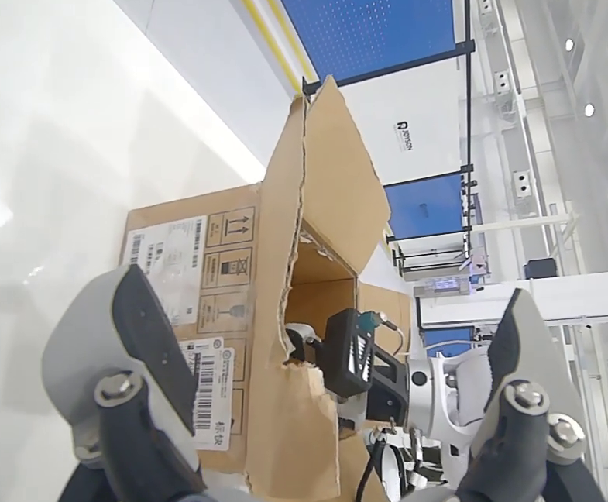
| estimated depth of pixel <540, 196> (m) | 7.35 |
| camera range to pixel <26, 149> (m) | 0.31 |
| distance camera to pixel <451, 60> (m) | 2.38 |
